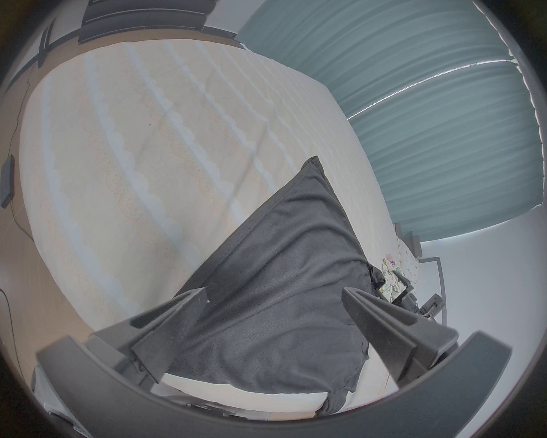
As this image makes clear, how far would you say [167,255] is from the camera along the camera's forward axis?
11.7 cm

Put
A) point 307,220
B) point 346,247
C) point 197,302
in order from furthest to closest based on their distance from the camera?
1. point 346,247
2. point 307,220
3. point 197,302

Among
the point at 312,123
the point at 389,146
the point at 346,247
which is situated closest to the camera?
the point at 346,247

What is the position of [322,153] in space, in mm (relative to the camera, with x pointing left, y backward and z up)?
(-138, -381, 183)

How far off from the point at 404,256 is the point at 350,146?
46.34 inches

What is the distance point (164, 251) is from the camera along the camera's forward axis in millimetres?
117

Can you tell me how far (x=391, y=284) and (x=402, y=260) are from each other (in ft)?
2.79

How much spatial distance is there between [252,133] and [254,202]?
0.395ft

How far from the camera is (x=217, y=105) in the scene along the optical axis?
18.7 cm

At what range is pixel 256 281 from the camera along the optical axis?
0.552 feet

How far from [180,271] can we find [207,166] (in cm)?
11.9

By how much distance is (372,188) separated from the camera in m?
0.80

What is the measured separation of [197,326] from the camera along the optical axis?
0.371ft

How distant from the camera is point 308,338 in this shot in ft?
0.65

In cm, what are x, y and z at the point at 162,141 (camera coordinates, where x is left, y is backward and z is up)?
(12.3, -12.9, 8.6)

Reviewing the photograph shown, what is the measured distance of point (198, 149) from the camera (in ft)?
0.51

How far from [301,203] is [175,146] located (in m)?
0.20

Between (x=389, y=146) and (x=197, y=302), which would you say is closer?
(x=197, y=302)

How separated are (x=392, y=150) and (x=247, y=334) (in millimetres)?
1739

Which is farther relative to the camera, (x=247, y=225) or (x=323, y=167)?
(x=323, y=167)

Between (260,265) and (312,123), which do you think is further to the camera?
(312,123)

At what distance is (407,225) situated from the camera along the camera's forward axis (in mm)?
1462

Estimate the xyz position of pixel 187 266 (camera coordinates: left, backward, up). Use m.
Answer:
(0.082, -0.128, -0.046)
